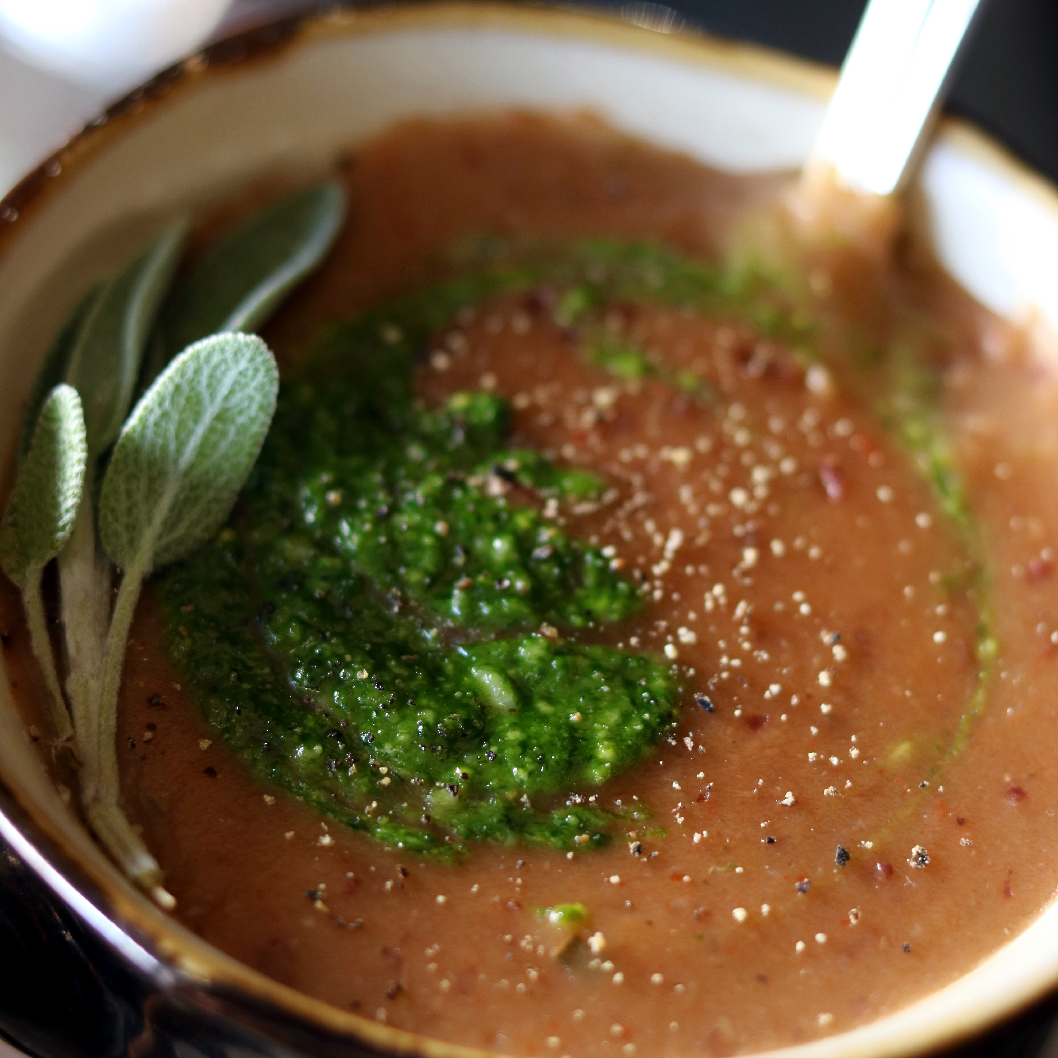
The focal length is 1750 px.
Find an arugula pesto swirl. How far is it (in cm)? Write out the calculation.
Location: (414, 612)
Edge pixels: (291, 383), (545, 844)
Span in the image = sqrt((545 - 291)^2 + (844 - 383)^2) = 526 px
Actual span: about 5.0 cm
Depth = focal length * actual span / span in the image = 1750 * 5.0 / 526 = 16.6 cm
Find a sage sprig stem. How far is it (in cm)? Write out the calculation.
Location: (166, 524)
Edge pixels: (94, 829), (217, 338)
Span in the image = sqrt((217 - 94)^2 + (829 - 338)^2) = 506 px
Actual span: about 4.6 cm
Depth = focal length * actual span / span in the image = 1750 * 4.6 / 506 = 15.9 cm
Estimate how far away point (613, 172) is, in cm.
20.6
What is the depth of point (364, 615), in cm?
16.6
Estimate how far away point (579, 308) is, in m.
0.20
